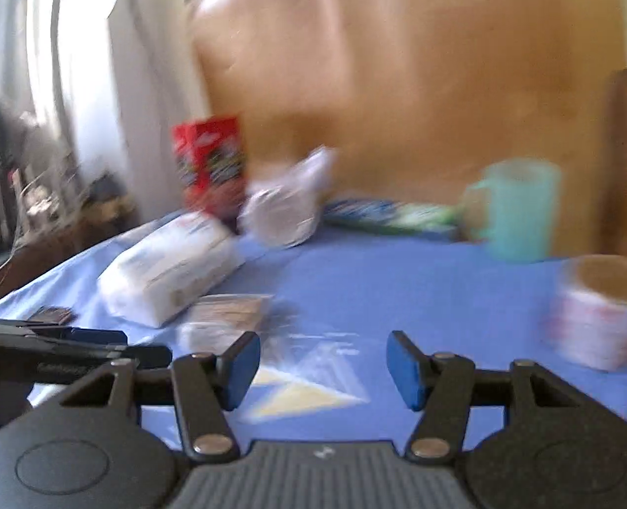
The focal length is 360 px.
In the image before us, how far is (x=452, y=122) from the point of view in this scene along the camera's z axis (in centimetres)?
46.0

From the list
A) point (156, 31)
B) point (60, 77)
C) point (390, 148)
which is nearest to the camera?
point (390, 148)

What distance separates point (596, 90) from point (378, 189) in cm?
36.9

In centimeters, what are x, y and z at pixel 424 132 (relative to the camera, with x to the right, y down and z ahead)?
(16.0, -17.7, 49.3)

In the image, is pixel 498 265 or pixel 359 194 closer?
pixel 498 265

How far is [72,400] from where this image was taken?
6.5 cm

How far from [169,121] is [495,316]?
857 mm

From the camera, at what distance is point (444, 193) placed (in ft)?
1.669

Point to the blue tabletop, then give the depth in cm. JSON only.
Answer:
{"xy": [406, 281], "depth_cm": 37.2}

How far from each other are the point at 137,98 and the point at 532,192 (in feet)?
2.788

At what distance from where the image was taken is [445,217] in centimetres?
46.1

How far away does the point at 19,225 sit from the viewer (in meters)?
0.693

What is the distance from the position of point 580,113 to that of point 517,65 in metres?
0.101

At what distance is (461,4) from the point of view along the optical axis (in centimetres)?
37.2

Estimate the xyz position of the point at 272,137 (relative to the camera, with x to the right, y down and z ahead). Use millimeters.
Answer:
(-80, -226, 679)

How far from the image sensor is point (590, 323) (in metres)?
0.189

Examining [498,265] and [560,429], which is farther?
[498,265]

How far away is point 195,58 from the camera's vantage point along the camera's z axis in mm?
706
